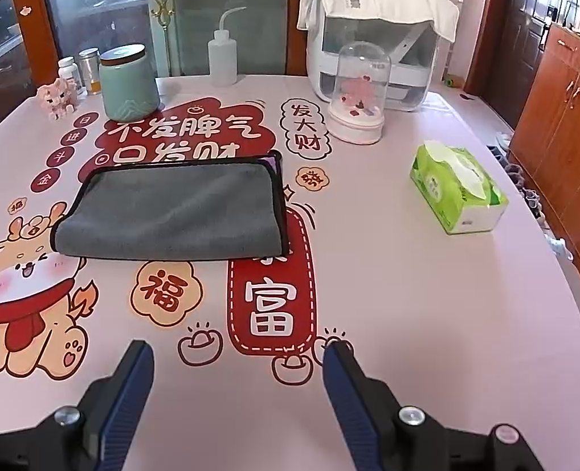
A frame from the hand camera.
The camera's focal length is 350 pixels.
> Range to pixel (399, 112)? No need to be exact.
Estimated at 71 centimetres.
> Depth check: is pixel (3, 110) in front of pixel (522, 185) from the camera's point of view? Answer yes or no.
Yes
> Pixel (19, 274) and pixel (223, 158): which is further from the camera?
pixel (223, 158)
